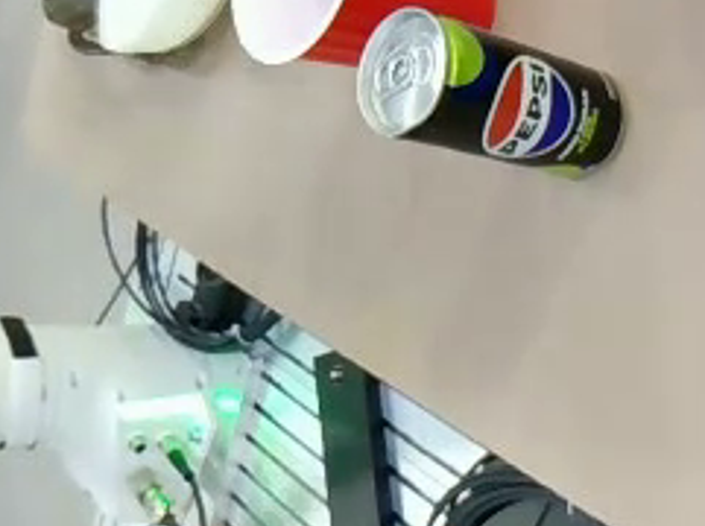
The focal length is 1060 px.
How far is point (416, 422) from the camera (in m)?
0.78
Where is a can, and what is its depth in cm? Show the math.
Pixel: (457, 86)
Edges: (479, 152), (503, 38)
Apparent span = sqrt((503 - 479)**2 + (152 - 38)**2) = 116 px
True span ~ 4.7 cm
Depth = focal length * true span / apparent span = 1060 * 4.7 / 116 = 42.9 cm
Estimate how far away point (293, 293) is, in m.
0.64
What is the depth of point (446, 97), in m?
0.39
